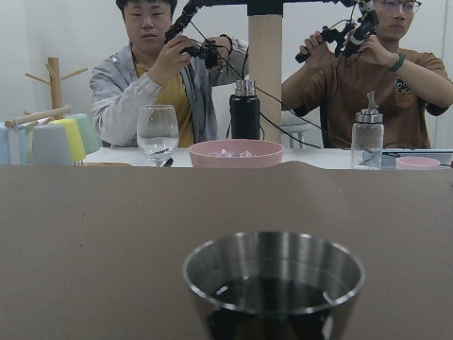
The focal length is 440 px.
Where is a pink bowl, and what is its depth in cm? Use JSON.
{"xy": [256, 147], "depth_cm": 96.9}
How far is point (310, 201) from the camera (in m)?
0.531
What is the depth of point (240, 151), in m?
0.975
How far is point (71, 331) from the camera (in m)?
0.286
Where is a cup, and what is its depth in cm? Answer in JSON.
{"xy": [273, 294], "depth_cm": 13.6}
